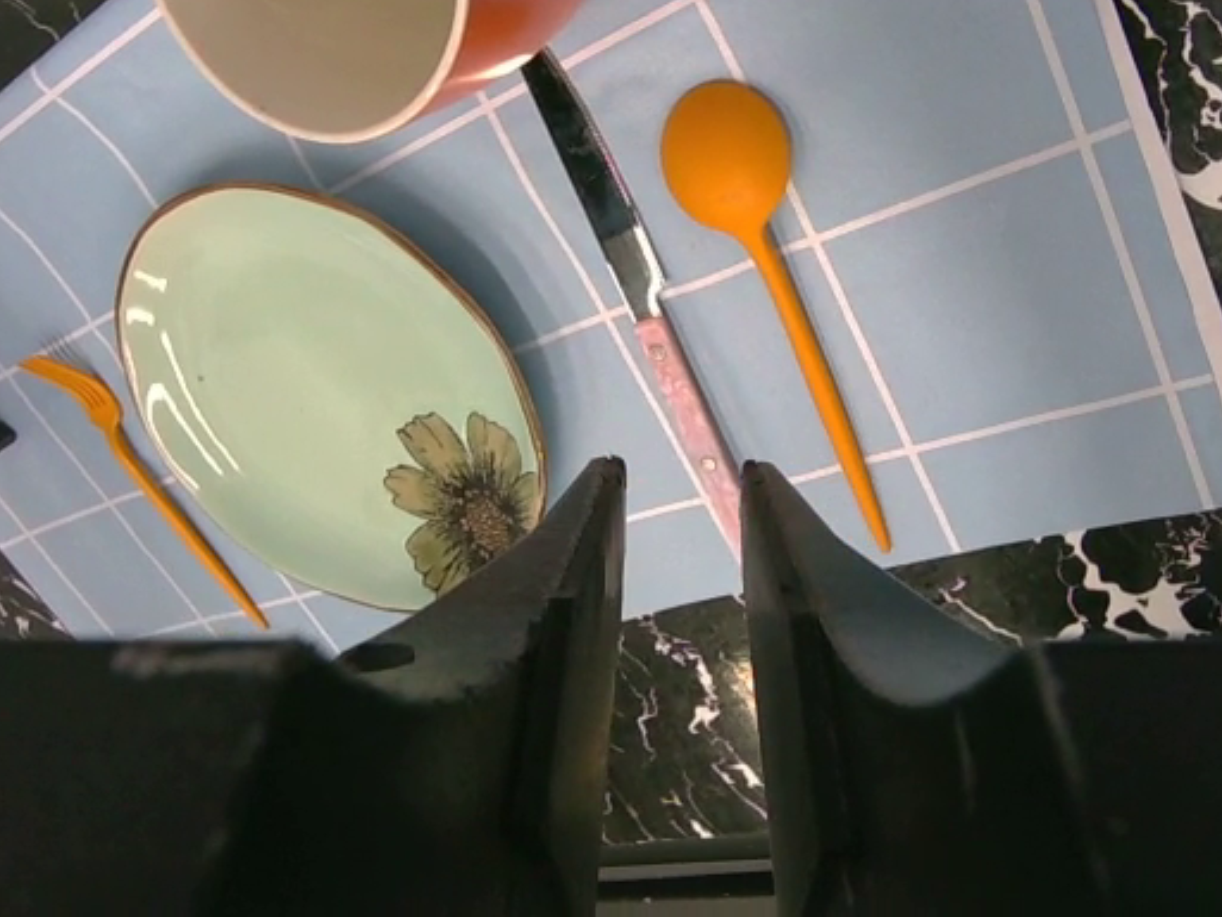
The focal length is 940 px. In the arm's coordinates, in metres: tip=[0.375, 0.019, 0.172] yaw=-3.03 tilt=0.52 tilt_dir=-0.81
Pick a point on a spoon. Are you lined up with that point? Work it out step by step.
Spoon: pixel (725, 148)
Spot straight below the gripper: (855, 197)
Offset right in the image ≈ -0.038 m
Offset up in the image ≈ 0.015 m
Image right, in the arm's axes = (cos(yaw), sin(yaw)) = (cos(-3.03), sin(-3.03)) = (-0.994, -0.111)
Image up, in the arm's axes = (-sin(yaw), cos(yaw)) = (0.111, -0.994)
Move = offset right × image right + offset up × image up = -0.038 × (-0.994, -0.111) + 0.015 × (0.111, -0.994) = (0.039, -0.011) m
Target = tip + move = (0.375, 0.019) + (0.039, -0.011) = (0.414, 0.008) m
Length of the move = √(0.039² + (-0.011)²) = 0.041 m
Lined up (within 0.02 m)? 0.041 ≥ 0.02, so no
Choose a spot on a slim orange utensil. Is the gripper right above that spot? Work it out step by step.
Slim orange utensil: pixel (86, 387)
Spot straight below the gripper: (855, 197)
Offset right in the image ≈ -0.359 m
Offset up in the image ≈ -0.126 m
Image right, in the arm's axes = (cos(yaw), sin(yaw)) = (cos(-3.03), sin(-3.03)) = (-0.994, -0.111)
Image up, in the arm's axes = (-sin(yaw), cos(yaw)) = (0.111, -0.994)
Move = offset right × image right + offset up × image up = -0.359 × (-0.994, -0.111) + (-0.126) × (0.111, -0.994) = (0.343, 0.165) m
Target = tip + move = (0.375, 0.019) + (0.343, 0.165) = (0.718, 0.184) m
Length of the move = √(0.343² + 0.165²) = 0.381 m
Lined up (within 0.02 m)? 0.381 ≥ 0.02, so no
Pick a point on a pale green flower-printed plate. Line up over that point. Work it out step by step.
Pale green flower-printed plate: pixel (339, 406)
Spot straight below the gripper: (855, 197)
Offset right in the image ≈ -0.206 m
Offset up in the image ≈ -0.107 m
Image right, in the arm's axes = (cos(yaw), sin(yaw)) = (cos(-3.03), sin(-3.03)) = (-0.994, -0.111)
Image up, in the arm's axes = (-sin(yaw), cos(yaw)) = (0.111, -0.994)
Move = offset right × image right + offset up × image up = -0.206 × (-0.994, -0.111) + (-0.107) × (0.111, -0.994) = (0.193, 0.129) m
Target = tip + move = (0.375, 0.019) + (0.193, 0.129) = (0.568, 0.148) m
Length of the move = √(0.193² + 0.129²) = 0.232 m
Lined up before moving (within 0.02 m)? 0.232 ≥ 0.02, so no
